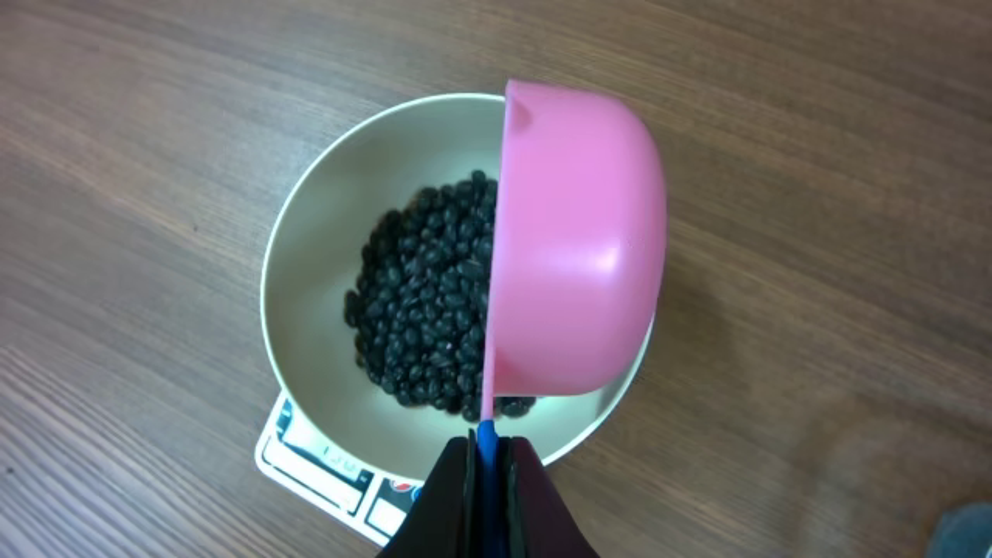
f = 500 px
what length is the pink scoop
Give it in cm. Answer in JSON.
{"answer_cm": 6.1}
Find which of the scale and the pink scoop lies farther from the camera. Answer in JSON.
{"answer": "scale"}
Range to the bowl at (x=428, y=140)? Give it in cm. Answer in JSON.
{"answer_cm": 24.3}
